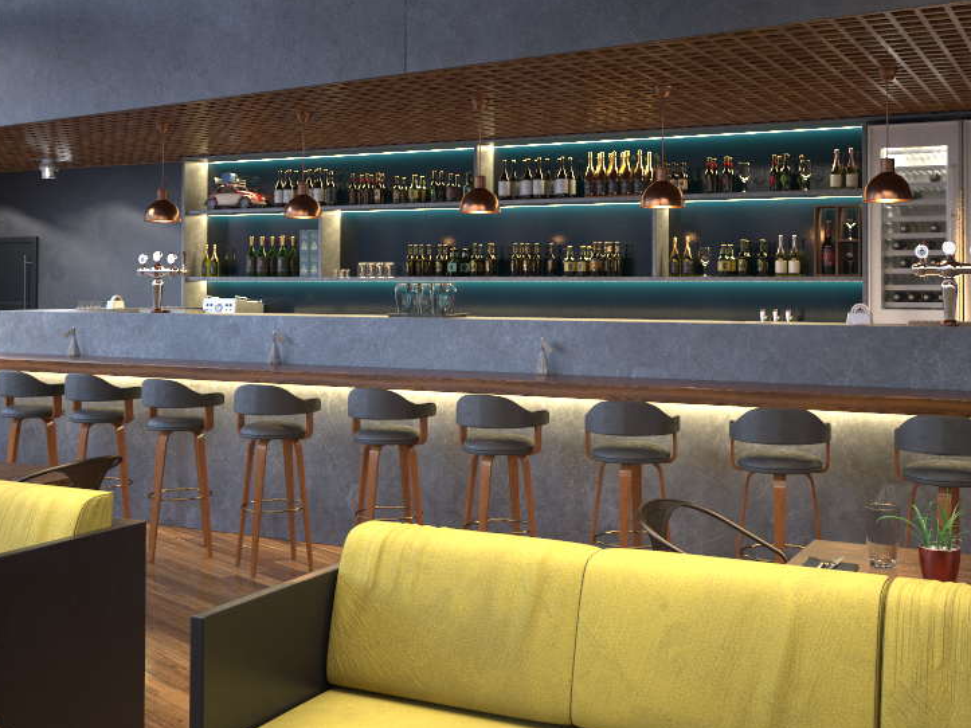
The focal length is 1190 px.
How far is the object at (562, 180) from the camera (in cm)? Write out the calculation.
Edges: (560, 157), (560, 198)
Actual size ≈ 30.4 cm
Apparent size = 198 − 157 = 41 px
Depth = focal length × actual size / apparent size = 1190 × 30.4 / 41 = 882.3 cm
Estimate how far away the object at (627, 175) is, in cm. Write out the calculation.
Edges: (626, 150), (627, 195)
Actual size ≈ 32.3 cm
Apparent size = √((627 − 626)² + (195 − 150)²) = 45 px
Depth = focal length × actual size / apparent size = 1190 × 32.3 / 45 = 854.2 cm
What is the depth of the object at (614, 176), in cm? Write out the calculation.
Edges: (614, 150), (613, 196)
Actual size ≈ 33.1 cm
Apparent size = √((614 − 613)² + (196 − 150)²) = 46 px
Depth = focal length × actual size / apparent size = 1190 × 33.1 / 46 = 856.3 cm
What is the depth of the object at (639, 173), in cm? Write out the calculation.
Edges: (643, 150), (633, 194)
Actual size ≈ 32.4 cm
Apparent size = √((643 − 633)² + (194 − 150)²) = 45 px
Depth = focal length × actual size / apparent size = 1190 × 32.4 / 45 = 856.8 cm
